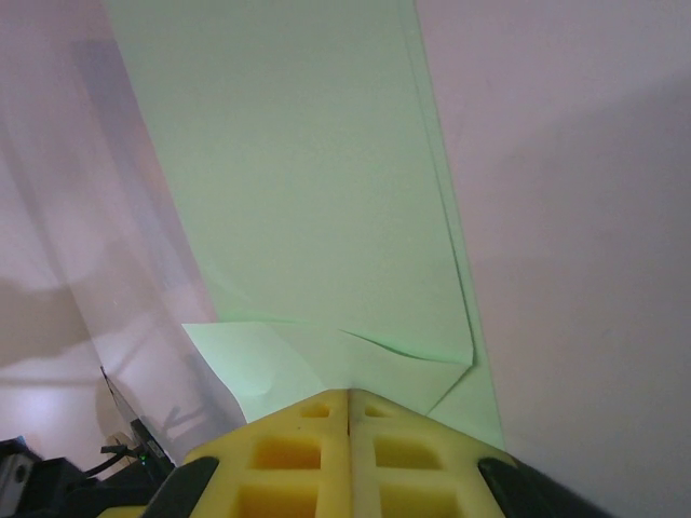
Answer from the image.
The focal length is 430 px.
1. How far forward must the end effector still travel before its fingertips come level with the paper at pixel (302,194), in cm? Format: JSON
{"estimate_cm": 0.7}
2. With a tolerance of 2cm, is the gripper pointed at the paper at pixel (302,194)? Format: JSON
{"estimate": false}
